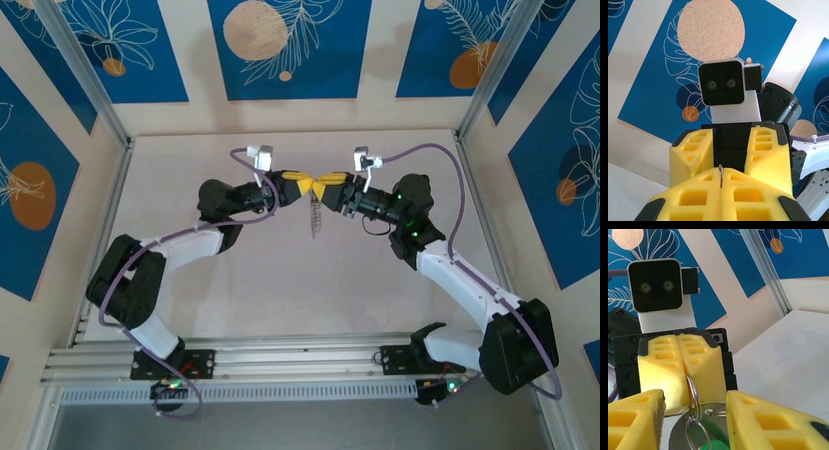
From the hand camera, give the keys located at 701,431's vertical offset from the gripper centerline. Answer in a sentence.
Nudge it 12mm down.
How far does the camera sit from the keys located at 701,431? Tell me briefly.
Somewhere near 92mm.
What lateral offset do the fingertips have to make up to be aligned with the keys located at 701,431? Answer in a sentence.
That's 3mm right.
